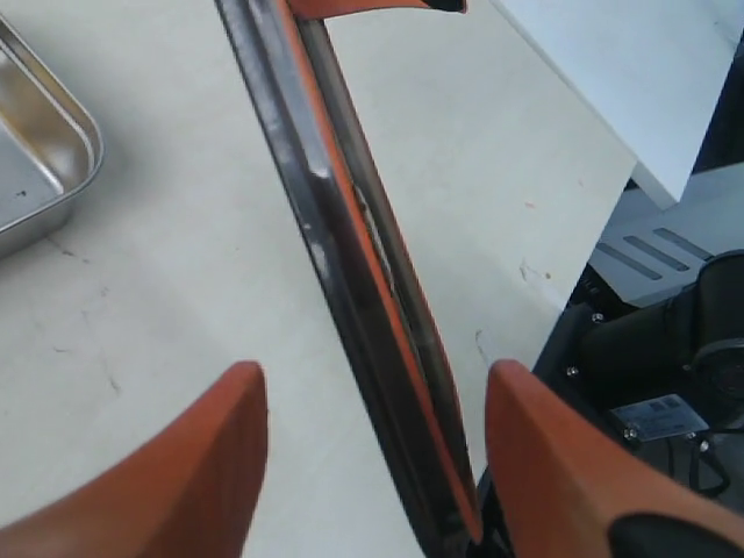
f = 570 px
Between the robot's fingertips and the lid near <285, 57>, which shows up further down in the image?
The robot's fingertips
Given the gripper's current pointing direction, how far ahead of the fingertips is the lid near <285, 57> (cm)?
1.6 cm
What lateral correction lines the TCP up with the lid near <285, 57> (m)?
Left by 0.018 m
